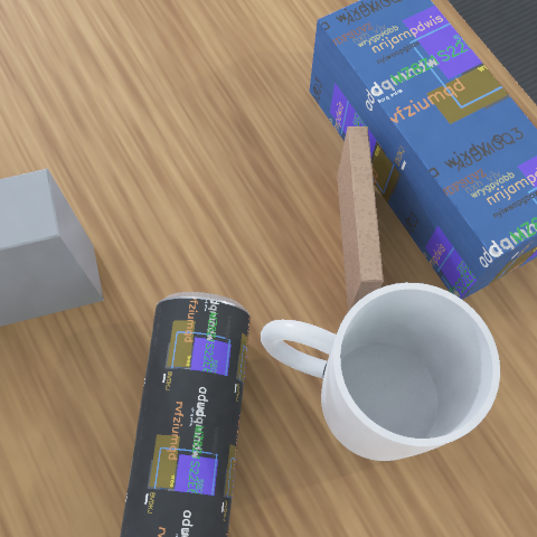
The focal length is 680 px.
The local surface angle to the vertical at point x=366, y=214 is 90 deg.
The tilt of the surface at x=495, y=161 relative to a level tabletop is 0 deg.
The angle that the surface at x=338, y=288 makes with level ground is 0 deg.
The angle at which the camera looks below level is 69 deg.
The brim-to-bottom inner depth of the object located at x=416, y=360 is 90 mm.
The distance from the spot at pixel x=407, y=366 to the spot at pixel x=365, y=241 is 82 mm.
